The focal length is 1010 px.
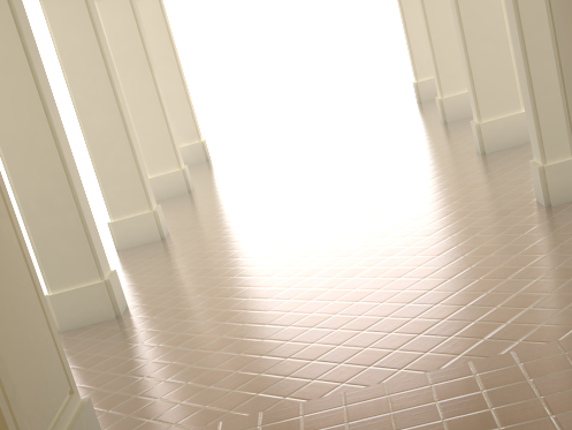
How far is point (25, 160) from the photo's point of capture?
10494 mm

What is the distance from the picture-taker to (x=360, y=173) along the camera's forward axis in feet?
50.6

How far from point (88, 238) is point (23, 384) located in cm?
482

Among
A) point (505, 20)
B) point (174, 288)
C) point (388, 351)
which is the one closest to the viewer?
point (388, 351)

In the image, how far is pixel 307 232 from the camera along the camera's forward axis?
1240 centimetres

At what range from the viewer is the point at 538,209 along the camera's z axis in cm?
1054

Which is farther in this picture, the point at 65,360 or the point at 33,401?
the point at 65,360

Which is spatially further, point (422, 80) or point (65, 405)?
point (422, 80)

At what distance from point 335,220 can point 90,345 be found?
3882mm

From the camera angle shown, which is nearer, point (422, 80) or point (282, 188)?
point (282, 188)

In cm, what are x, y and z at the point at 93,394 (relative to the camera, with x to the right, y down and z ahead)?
(-163, 152, 841)

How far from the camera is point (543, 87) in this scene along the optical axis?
10.3m

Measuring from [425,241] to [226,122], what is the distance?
1951cm

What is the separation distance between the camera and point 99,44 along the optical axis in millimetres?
14093

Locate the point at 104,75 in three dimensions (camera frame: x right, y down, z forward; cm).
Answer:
(-249, -188, 1414)

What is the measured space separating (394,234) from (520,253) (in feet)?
7.08

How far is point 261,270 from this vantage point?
36.5ft

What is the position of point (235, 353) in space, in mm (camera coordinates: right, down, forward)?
(-431, 1174, 8502)

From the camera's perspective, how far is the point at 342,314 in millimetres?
8788

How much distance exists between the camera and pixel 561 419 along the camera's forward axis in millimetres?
5730

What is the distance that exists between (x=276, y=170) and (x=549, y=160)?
26.6 ft

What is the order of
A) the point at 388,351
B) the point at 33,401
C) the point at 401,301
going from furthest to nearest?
1. the point at 401,301
2. the point at 388,351
3. the point at 33,401

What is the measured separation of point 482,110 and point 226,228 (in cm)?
387
